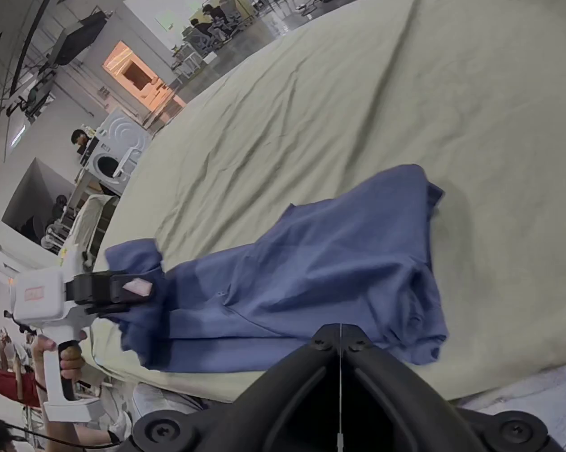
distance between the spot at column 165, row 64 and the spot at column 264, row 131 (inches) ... 293.8
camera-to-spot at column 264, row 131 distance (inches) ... 18.1
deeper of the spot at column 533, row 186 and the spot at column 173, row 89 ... spot at column 173, row 89
